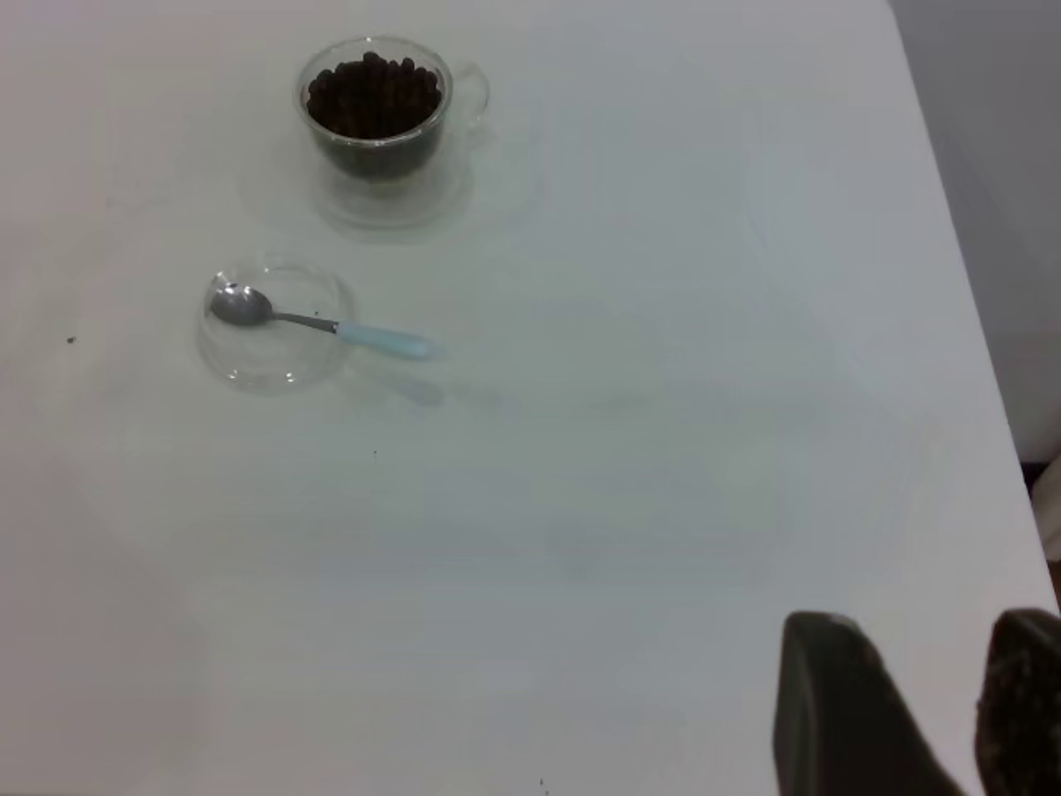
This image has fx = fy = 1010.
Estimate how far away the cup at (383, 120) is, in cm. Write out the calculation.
Actual size ≈ 11.0 cm
Opposite edges: (352, 223), (407, 41)
Apparent size = √((407 − 352)² + (223 − 41)²) = 190 px
Distance from the camera = focal length × actual size / apparent size = 1010 × 11.0 / 190 = 58.5 cm
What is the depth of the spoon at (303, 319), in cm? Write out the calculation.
Actual size ≈ 12.7 cm
Opposite edges: (213, 299), (433, 348)
Apparent size = √((433 − 213)² + (348 − 299)²) = 225 px
Distance from the camera = focal length × actual size / apparent size = 1010 × 12.7 / 225 = 57.0 cm
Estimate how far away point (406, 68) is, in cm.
57.7
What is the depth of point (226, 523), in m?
0.504
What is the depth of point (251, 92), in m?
0.665
